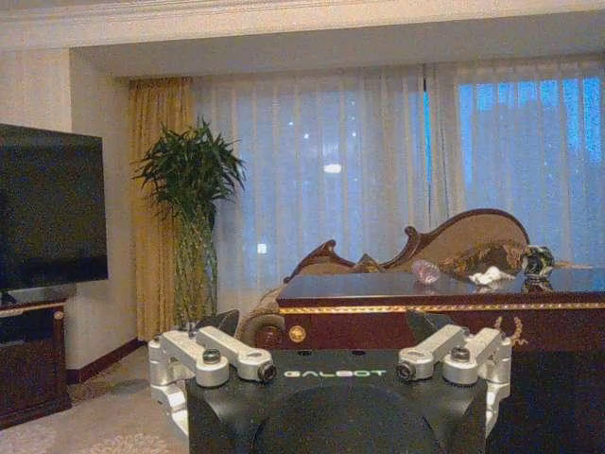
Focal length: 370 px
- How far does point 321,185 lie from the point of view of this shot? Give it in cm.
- 335.8 cm
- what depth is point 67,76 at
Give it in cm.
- 253.4 cm
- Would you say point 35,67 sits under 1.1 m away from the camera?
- No
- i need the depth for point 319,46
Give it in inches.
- 105.2 in
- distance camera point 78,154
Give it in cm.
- 237.1 cm
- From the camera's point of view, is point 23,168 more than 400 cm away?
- No
